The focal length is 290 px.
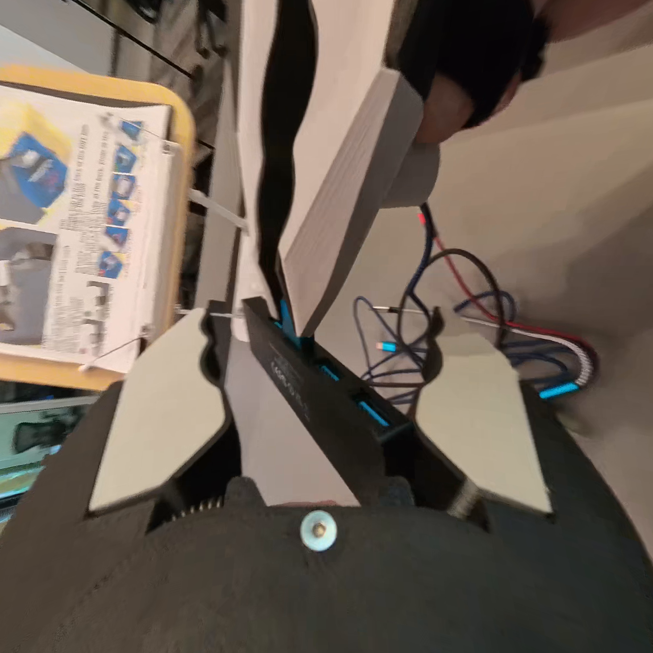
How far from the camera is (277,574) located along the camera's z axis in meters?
0.044

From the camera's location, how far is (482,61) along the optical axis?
7.0 cm

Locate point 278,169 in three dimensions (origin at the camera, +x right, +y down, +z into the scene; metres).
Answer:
(-0.015, -0.047, 0.088)

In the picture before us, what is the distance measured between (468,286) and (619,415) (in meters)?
0.130

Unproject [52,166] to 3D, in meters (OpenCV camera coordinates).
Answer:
(-0.296, -0.173, 0.310)

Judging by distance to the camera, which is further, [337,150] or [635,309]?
[635,309]

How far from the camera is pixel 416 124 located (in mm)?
65

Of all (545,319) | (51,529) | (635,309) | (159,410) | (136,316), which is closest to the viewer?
(51,529)

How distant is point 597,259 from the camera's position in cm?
20.2

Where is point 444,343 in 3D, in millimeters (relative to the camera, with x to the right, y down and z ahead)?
(40, 6, 99)

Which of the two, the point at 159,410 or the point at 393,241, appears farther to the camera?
the point at 393,241

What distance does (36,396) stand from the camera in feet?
11.300

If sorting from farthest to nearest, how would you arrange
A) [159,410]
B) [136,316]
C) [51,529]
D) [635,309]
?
[136,316] → [635,309] → [159,410] → [51,529]

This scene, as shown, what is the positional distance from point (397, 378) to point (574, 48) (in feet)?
0.950

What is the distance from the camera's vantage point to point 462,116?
0.078 m

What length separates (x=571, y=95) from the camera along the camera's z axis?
217 mm

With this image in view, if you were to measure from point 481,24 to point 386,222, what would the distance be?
260 mm

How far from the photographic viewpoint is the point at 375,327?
1.052 feet

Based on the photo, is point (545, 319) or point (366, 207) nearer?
point (366, 207)

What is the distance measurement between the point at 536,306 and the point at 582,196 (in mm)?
80

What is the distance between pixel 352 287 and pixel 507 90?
0.885ft

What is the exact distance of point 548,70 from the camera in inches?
8.94

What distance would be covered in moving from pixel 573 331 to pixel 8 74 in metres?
0.594
